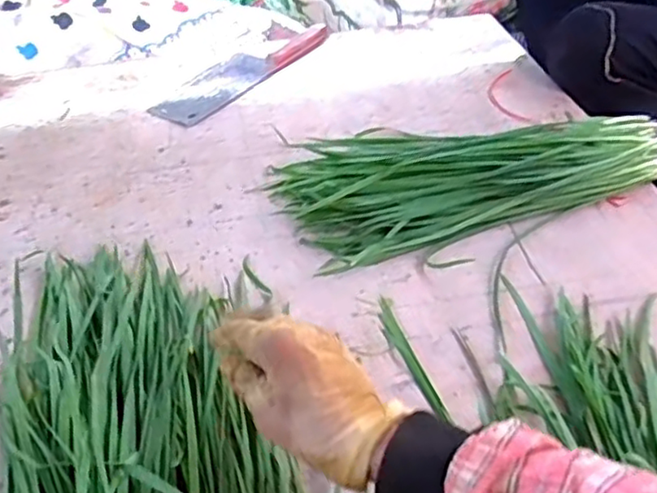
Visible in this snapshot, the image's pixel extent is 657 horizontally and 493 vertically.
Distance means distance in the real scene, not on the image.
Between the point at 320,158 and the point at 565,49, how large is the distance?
35.1 centimetres

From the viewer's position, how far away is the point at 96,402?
456 millimetres

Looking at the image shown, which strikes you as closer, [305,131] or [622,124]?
[622,124]

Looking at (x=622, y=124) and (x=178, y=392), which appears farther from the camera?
(x=622, y=124)

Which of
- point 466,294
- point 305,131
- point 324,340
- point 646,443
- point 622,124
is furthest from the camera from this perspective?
point 305,131

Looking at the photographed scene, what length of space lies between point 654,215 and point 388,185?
10.53 inches

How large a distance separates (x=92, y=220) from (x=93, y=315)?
0.503ft

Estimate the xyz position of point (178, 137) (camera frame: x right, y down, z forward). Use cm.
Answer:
(-18.2, -13.2, 77.7)

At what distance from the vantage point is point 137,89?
0.87 m

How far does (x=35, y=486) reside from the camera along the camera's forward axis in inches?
16.35

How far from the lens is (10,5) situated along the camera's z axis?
1343mm

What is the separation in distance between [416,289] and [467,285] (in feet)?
0.15

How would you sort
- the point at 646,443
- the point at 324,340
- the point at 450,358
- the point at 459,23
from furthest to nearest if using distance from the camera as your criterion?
the point at 459,23 → the point at 450,358 → the point at 646,443 → the point at 324,340

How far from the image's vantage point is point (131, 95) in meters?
0.86

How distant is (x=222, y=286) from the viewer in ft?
1.94

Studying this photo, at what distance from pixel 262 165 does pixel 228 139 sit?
2.83 inches

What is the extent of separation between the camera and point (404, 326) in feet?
1.82

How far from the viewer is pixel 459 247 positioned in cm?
61.8

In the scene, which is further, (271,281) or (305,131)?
(305,131)

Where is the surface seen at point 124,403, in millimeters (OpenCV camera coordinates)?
(-146, 113, 459)

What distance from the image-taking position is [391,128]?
2.515ft

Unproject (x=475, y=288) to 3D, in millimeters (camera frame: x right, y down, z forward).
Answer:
(132, 38, 587)

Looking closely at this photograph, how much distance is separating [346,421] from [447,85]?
1.965 feet
